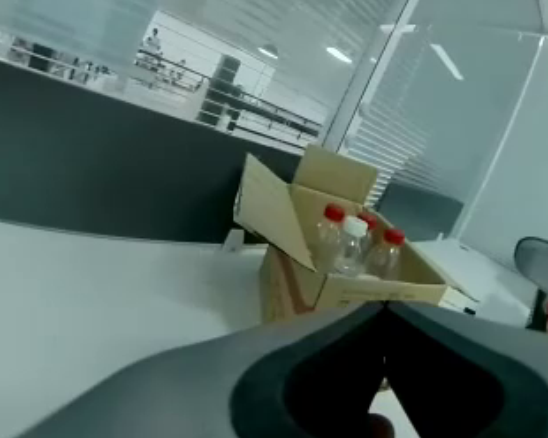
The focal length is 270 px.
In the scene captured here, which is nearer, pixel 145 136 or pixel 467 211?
pixel 145 136

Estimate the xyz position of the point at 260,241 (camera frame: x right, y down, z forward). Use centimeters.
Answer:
(-3.3, 5.4, 68.9)

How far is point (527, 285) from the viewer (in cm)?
100.4

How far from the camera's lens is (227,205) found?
600mm

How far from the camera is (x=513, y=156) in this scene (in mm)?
1143

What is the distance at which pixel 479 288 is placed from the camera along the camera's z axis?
0.840 m

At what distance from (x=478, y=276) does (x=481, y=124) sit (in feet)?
2.546

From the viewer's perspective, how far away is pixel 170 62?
46.8 centimetres

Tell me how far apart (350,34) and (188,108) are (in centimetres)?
41.8

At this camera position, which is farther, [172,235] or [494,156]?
[494,156]

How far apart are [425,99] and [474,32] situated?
0.403m

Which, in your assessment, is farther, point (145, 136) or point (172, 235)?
point (172, 235)

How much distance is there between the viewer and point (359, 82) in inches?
24.40

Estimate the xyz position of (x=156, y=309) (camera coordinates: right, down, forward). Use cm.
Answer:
(-18.5, 14.0, 43.2)

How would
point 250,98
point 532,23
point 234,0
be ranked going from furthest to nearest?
point 532,23, point 250,98, point 234,0

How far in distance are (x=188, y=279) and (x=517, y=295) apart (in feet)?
4.090

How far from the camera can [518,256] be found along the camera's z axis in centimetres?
11.9

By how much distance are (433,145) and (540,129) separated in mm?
965

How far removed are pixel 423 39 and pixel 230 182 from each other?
701mm

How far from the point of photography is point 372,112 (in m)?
0.677

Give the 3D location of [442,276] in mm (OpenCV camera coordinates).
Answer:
(230, 93, 330)

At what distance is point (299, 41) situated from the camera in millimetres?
519

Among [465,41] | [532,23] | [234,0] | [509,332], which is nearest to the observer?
[509,332]
